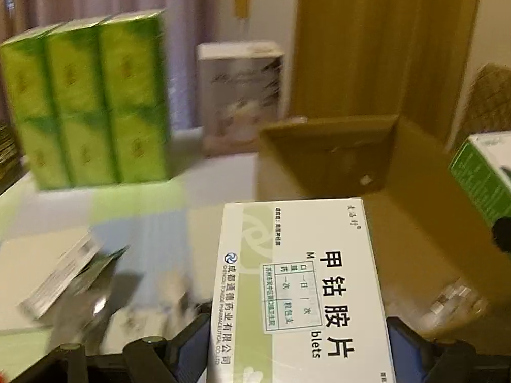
object width the white carton at (242,96)	14.0 centimetres
closer to camera (the white carton at (242,96) vs the open cardboard box at (435,223))	The open cardboard box
point-to-point distance the white carton at (242,96)–the open cardboard box at (435,223)	36.1 centimetres
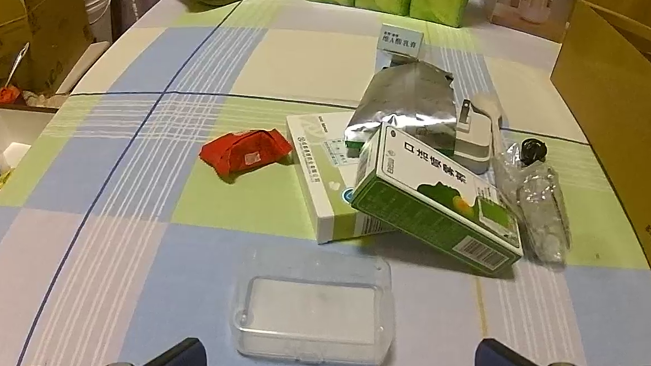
closer to camera (the flat white box at (328,179) vs the green medicine box at (438,201))	The green medicine box
point-to-point distance the white charger plug at (477,135)–the red packet at (245,151)	19.4 centimetres
